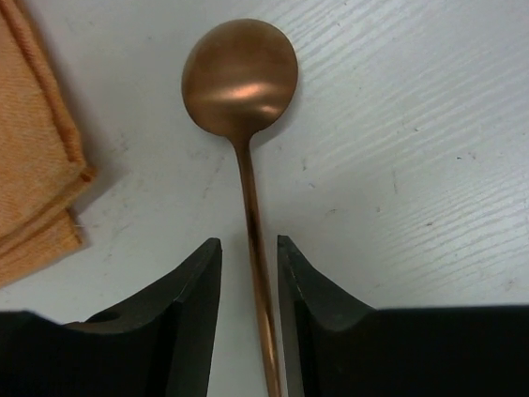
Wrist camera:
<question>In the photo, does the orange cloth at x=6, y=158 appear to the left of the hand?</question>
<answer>yes</answer>
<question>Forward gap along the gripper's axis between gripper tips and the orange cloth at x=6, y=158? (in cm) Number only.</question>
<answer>4.0</answer>
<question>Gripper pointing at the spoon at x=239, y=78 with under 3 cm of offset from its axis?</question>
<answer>no</answer>
